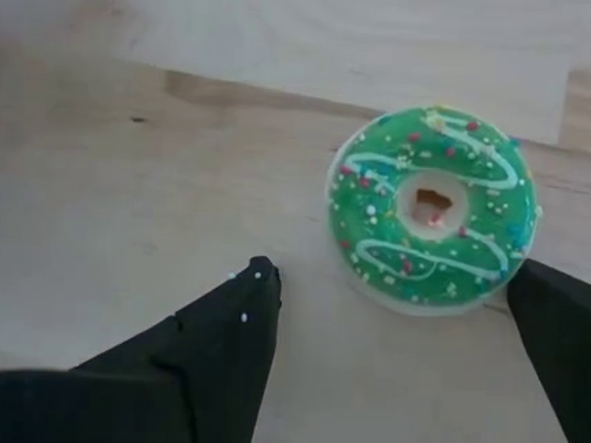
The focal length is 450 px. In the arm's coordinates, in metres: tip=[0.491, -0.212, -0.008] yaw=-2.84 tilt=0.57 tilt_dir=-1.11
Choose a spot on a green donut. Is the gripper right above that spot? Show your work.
Green donut: at (430, 266)
Spot straight below the gripper: (397, 274)
Gap right in the image ≈ 0.007 m
Gap up in the image ≈ 0.001 m
Image right, in the arm's axes = (cos(yaw), sin(yaw)) = (cos(-2.84), sin(-2.84)) = (-0.955, -0.297)
Image up, in the arm's axes = (-sin(yaw), cos(yaw)) = (0.297, -0.955)
Move = gap right · image right + gap up · image up = 0.007 · (-0.955, -0.297) + 0.001 · (0.297, -0.955) = (-0.006, -0.003) m
New position = tip + move = (0.491, -0.212) + (-0.006, -0.003) = (0.485, -0.215) m
Length of the move = √((-0.006)² + (-0.003)²) = 0.007 m
Lined up (within 0.02 m)? 0.007 < 0.02, so yes
